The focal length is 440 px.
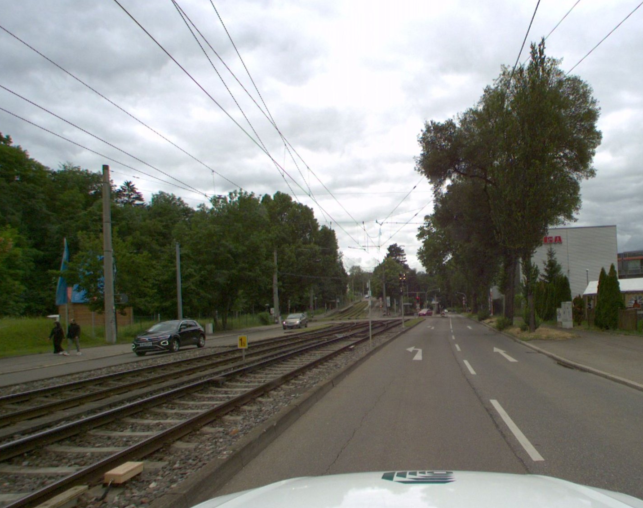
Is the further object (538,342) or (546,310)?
(546,310)

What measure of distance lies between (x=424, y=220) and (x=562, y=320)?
4697 cm

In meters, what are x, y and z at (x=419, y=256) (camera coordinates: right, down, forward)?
(16.05, 0.27, 68.06)

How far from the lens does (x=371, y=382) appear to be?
29.4ft

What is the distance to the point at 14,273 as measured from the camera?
881 inches

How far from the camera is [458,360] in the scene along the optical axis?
12.7 meters

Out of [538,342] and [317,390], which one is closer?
[317,390]

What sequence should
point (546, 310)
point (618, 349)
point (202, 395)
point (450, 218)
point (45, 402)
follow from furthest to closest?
1. point (450, 218)
2. point (546, 310)
3. point (618, 349)
4. point (45, 402)
5. point (202, 395)

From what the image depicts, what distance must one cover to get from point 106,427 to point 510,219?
18.9 m

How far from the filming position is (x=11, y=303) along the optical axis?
23.6 meters

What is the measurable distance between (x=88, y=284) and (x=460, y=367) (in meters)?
27.2

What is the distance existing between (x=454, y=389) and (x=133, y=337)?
118ft

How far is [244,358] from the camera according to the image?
622 inches

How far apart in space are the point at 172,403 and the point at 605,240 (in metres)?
65.9

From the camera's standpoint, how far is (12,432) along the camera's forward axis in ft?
21.0

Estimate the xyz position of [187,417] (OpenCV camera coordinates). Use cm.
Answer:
(-202, 255, 718)

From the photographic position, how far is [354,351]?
16.1 m

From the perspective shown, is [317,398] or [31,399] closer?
[317,398]

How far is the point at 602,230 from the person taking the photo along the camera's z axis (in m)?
57.4

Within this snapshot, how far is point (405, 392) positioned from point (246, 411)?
2.74 metres

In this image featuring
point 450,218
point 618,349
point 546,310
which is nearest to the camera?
point 618,349

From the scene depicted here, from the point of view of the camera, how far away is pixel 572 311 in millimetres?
23576

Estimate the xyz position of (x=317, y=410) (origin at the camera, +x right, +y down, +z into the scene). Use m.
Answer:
(-0.02, 2.40, 6.69)
